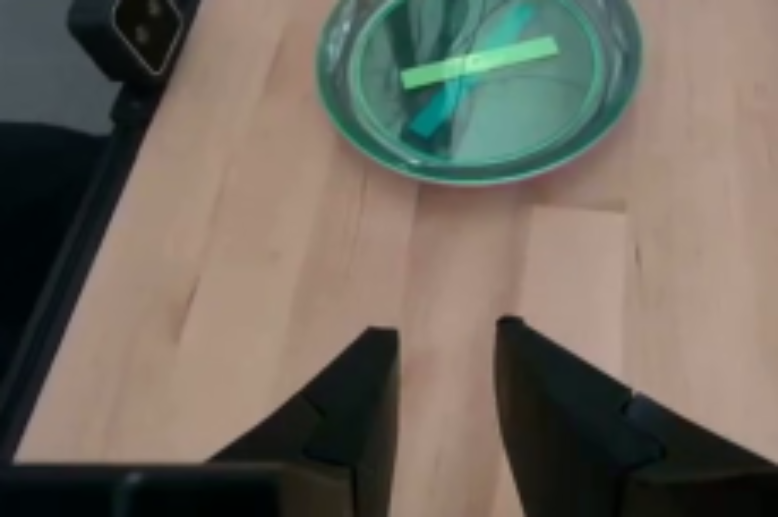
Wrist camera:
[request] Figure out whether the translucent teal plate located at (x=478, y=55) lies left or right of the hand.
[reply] right
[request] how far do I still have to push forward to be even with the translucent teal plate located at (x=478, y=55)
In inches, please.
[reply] 8.3
